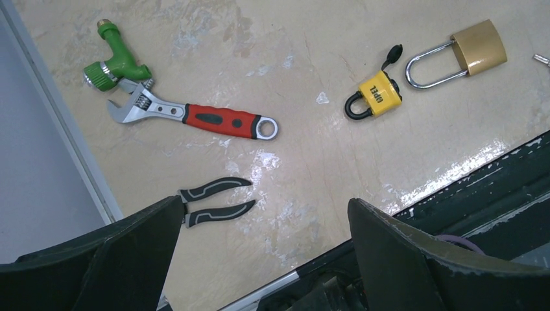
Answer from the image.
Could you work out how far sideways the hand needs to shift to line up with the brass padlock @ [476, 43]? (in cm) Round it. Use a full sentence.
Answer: The side offset from the fingertips to the brass padlock @ [476, 43] works out to 25 cm right.
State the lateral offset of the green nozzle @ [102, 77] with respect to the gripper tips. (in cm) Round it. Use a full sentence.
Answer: Lining my fingers up with the green nozzle takes a sideways move of 24 cm left.
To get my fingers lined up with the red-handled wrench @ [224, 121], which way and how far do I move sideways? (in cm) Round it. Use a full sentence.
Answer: Compared with the fingertips, the red-handled wrench sits off to the side by 7 cm left.
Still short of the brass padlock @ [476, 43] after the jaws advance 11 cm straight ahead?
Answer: yes
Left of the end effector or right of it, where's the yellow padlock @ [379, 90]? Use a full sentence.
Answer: To center on the yellow padlock @ [379, 90], the arm must translate right.
